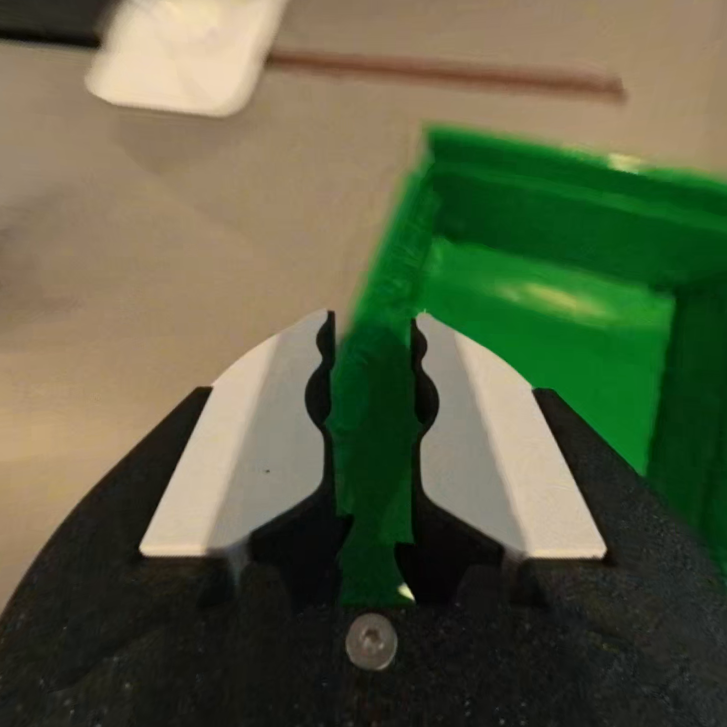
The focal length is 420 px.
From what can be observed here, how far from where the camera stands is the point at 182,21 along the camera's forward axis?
0.429 m

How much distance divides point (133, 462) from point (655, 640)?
0.083 meters

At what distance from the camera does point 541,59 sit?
374mm

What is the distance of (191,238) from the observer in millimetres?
377

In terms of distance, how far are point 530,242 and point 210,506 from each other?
0.303 meters

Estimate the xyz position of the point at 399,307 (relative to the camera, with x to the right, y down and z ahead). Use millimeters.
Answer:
(24, -39, 282)

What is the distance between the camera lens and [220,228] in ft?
1.234

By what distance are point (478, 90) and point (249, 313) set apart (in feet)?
0.950

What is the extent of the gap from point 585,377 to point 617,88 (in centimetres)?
26.5

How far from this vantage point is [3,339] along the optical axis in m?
0.376

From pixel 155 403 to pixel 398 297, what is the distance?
0.704 ft

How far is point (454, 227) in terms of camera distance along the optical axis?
322mm

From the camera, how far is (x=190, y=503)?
7.0 cm

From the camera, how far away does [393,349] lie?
0.287 m

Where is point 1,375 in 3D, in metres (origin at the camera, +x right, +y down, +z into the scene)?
(-0.307, 0.008, 0.368)

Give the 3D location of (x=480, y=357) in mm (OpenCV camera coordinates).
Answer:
(29, -2, 103)

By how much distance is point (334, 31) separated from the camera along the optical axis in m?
0.415
